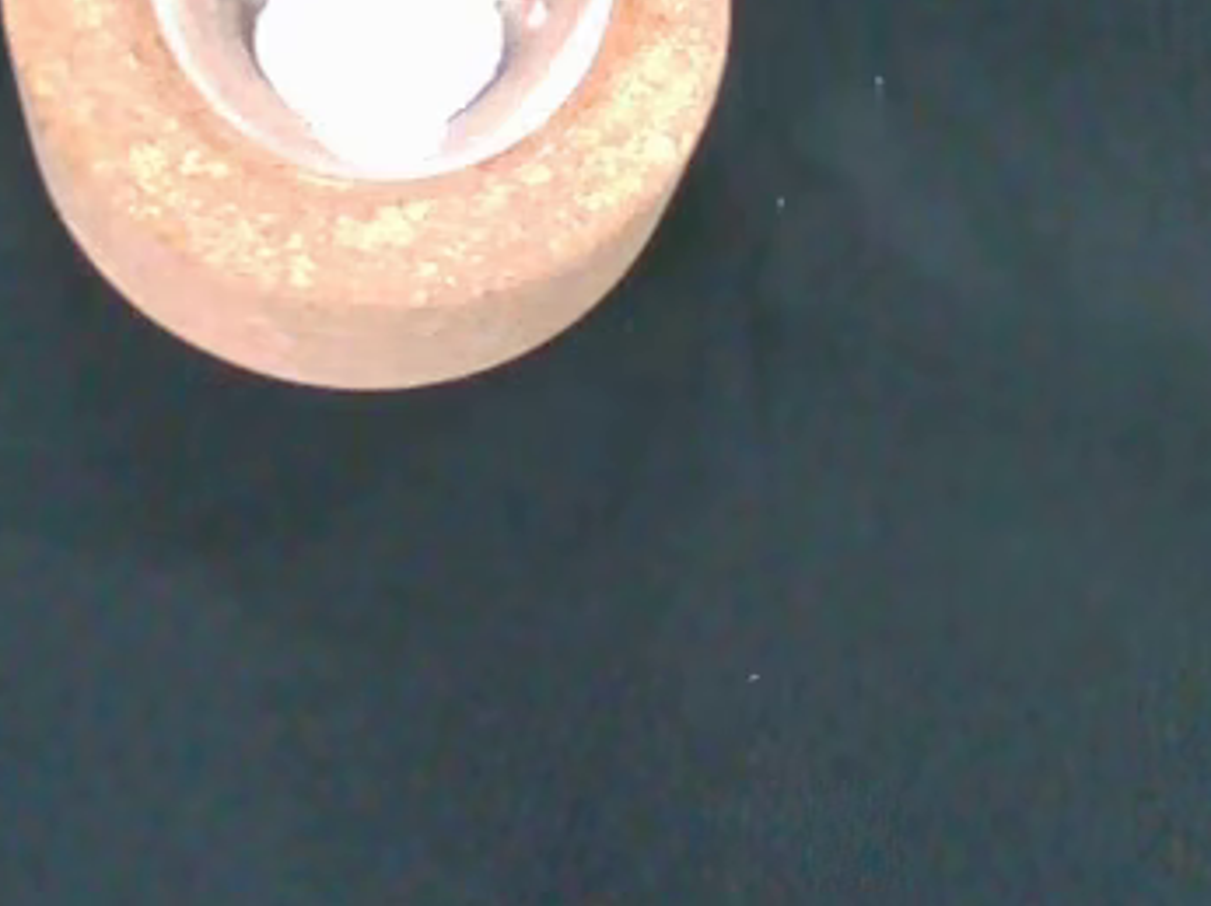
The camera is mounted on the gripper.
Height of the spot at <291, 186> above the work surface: 28 mm
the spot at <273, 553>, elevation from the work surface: 0 mm
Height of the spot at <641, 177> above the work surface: 27 mm
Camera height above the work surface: 240 mm
